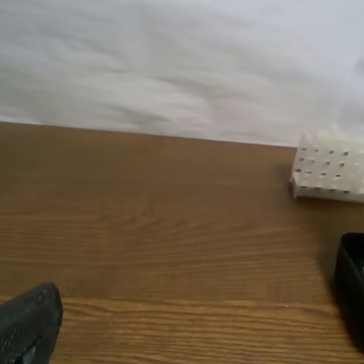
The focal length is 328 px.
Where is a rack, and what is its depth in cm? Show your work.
Location: (347, 168)
Edges: (339, 200), (346, 133)
Apparent size = √((346 - 339)² + (200 - 133)²) = 67 px
Actual size ≈ 10.2 cm
Depth = focal length · actual size / apparent size = 328 · 10.2 / 67 = 49.9 cm
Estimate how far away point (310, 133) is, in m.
0.474
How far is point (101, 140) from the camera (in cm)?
57.8
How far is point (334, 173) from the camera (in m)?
0.479
